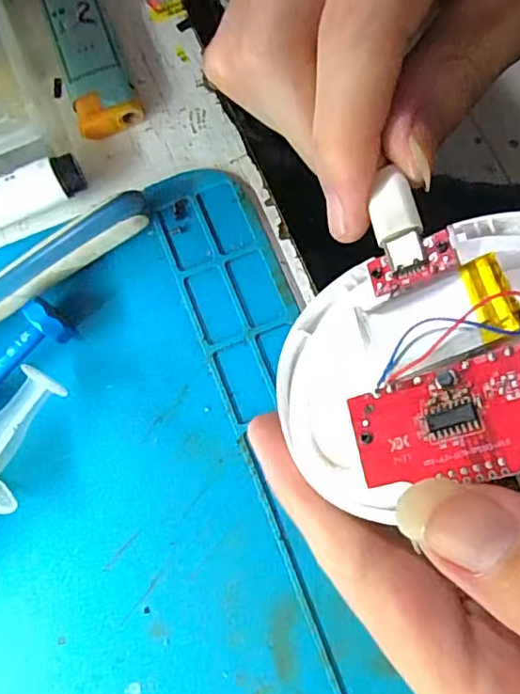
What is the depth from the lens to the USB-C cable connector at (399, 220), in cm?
13.4
